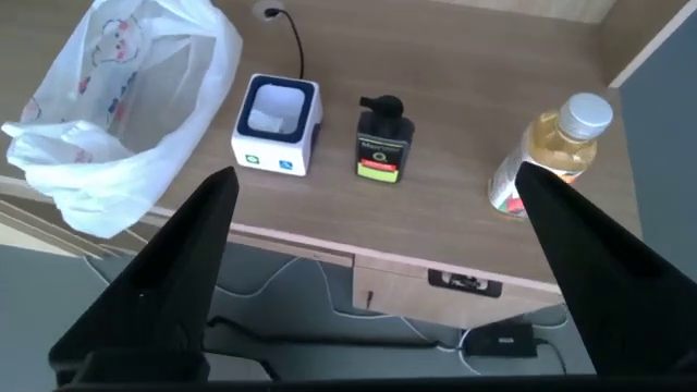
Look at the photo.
From the camera's viewpoint, is the white plastic shopping bag seen at <120, 98> closer in than the black pump bottle seen at <381, 139>? (Y/N)
Answer: N
How far is the black pump bottle seen at <381, 139> to the white plastic shopping bag seen at <120, 98>? Measure in millimetres. Tell me briefly.
Answer: Close to 385 millimeters.
quick q: the yellow drink bottle seen at <550, 158> under 830 millimeters from the cam? (Y/N)
Answer: Y
Less than 700 millimeters between the lens and the white barcode scanner seen at <278, 123>? (Y/N)
Answer: Y
What's the range from the camera to the spot at pixel <427, 47>? Measure in millimetres. Tell me briefly.
Answer: 563 millimeters, roughly.
